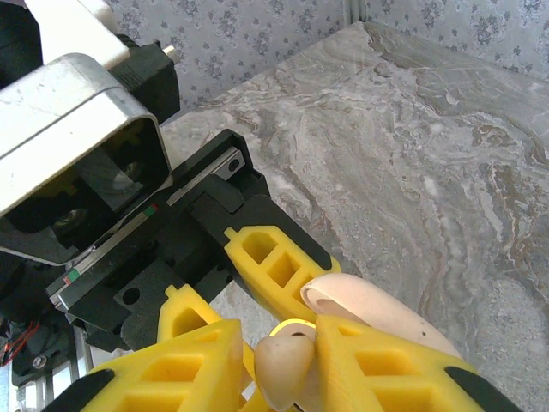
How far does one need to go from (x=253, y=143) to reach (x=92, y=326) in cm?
45.0

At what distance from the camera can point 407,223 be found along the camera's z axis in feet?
1.290

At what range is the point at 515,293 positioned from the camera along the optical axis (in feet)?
1.042

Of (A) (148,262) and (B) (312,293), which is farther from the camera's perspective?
(A) (148,262)

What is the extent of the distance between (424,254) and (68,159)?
36.7 centimetres

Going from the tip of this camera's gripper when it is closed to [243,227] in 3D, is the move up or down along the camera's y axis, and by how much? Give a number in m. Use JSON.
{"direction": "up", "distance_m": 0.028}

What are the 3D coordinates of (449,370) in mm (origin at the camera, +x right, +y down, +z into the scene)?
(32, 31, 62)

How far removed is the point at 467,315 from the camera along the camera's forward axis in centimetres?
31.6

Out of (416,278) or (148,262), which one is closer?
(148,262)

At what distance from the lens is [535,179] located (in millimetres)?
390

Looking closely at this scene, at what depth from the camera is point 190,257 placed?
0.453 ft

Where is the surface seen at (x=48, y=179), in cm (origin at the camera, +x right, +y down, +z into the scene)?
(-4.4, -0.5, 6.4)

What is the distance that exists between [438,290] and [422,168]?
17.2cm

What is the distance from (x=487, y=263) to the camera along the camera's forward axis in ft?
1.121

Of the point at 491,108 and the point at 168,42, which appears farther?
the point at 168,42

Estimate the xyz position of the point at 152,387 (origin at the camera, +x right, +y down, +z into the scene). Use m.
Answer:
(-0.022, 0.032, 0.059)

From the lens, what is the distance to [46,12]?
8.6 centimetres

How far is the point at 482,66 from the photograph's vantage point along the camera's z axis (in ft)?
1.785

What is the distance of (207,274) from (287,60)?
0.645 metres

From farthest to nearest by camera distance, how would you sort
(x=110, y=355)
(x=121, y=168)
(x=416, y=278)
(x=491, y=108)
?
1. (x=491, y=108)
2. (x=110, y=355)
3. (x=416, y=278)
4. (x=121, y=168)

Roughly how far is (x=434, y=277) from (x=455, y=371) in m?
0.316

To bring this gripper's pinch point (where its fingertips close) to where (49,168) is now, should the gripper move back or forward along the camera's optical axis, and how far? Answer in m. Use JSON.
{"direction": "back", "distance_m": 0.029}

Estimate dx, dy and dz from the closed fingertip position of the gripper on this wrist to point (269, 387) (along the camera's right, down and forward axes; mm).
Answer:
(-3, 9, -11)

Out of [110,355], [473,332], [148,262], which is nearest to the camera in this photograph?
[148,262]

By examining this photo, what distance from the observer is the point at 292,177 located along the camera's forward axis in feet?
1.590

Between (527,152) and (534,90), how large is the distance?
13.4 cm

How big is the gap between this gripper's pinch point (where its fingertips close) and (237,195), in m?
0.054
